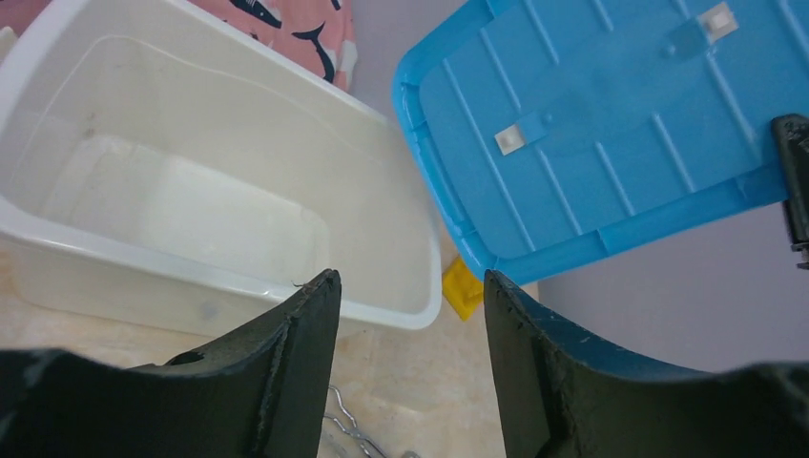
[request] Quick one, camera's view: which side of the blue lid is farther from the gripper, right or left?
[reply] Right.
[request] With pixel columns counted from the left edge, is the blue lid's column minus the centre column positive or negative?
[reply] Positive.
